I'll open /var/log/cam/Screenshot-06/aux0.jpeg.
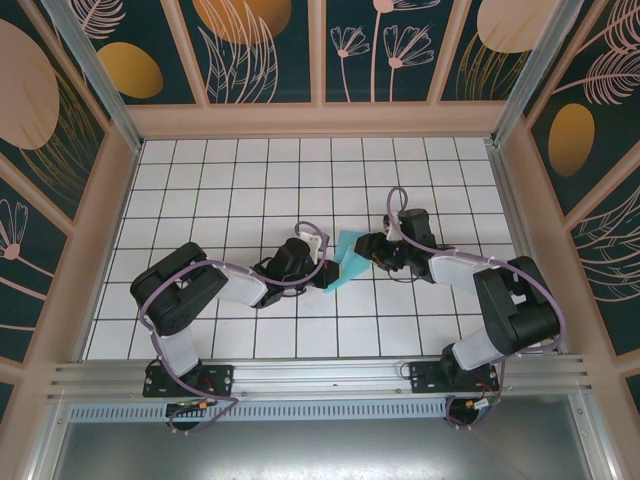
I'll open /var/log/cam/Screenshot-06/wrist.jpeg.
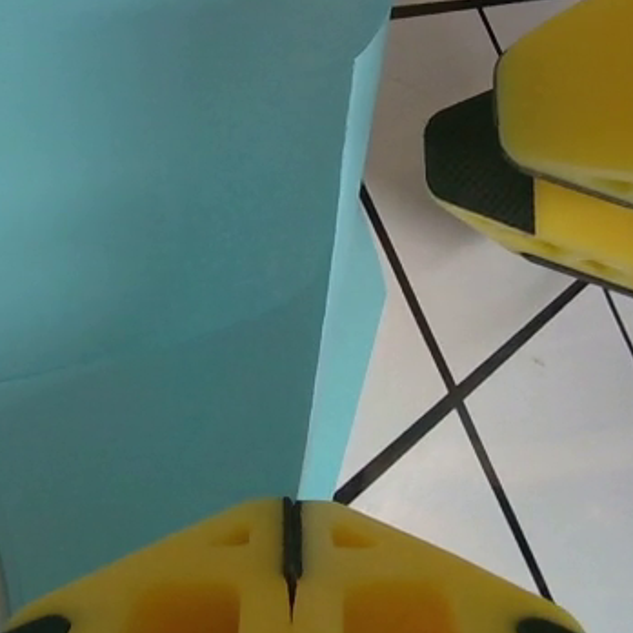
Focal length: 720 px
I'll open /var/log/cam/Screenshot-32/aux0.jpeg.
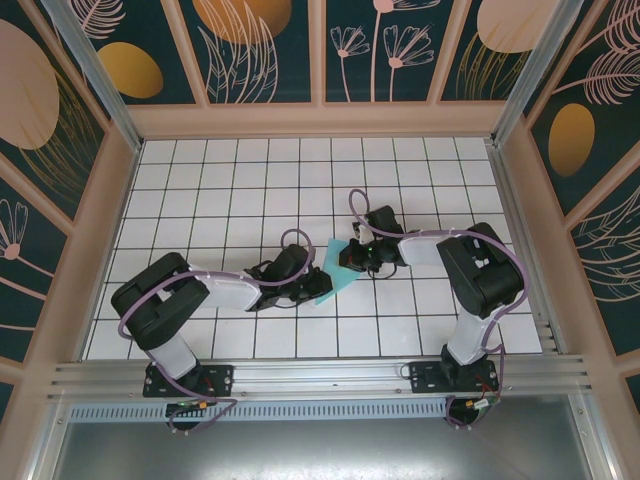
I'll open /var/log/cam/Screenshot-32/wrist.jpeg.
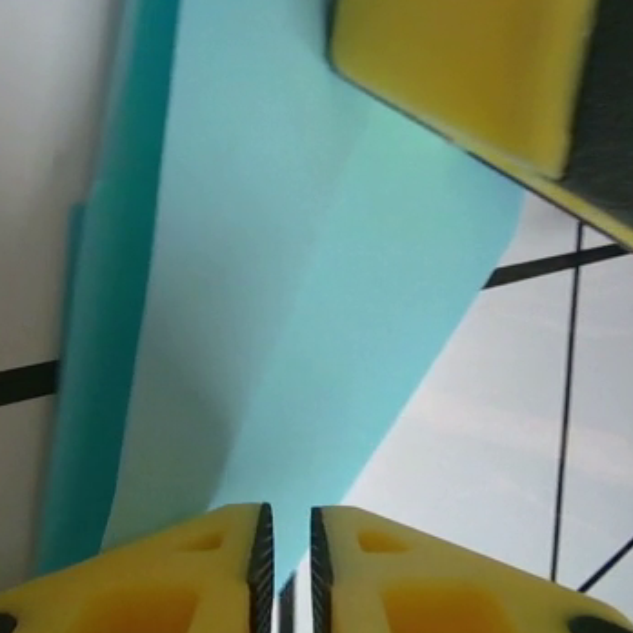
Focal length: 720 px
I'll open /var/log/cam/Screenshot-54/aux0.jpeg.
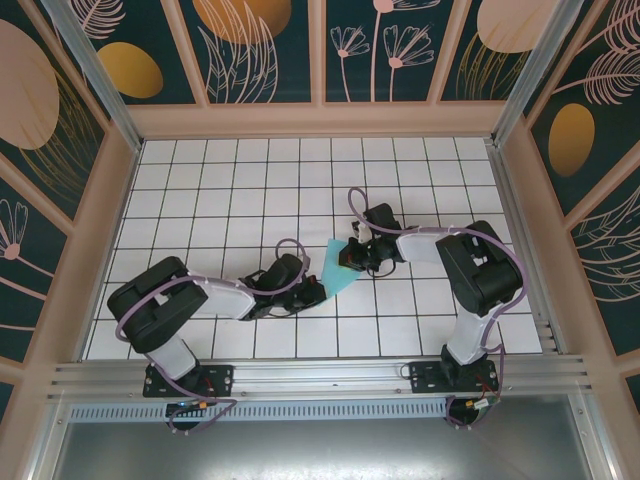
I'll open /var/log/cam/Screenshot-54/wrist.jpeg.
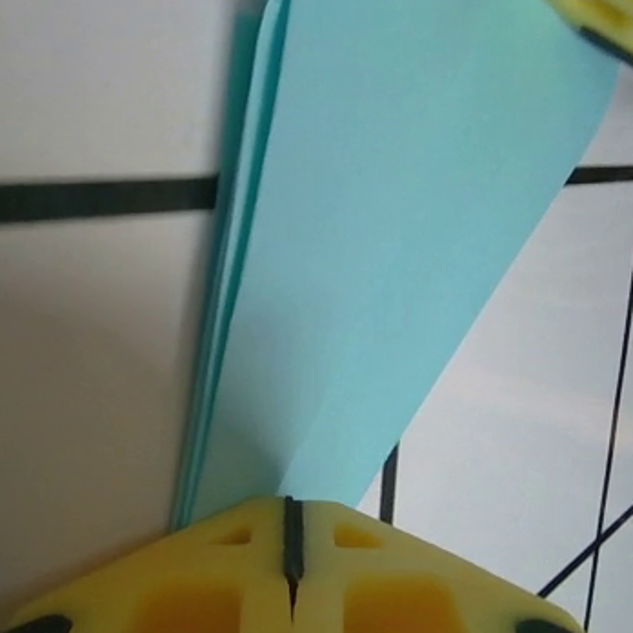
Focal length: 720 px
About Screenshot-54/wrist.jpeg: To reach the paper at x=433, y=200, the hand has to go right.
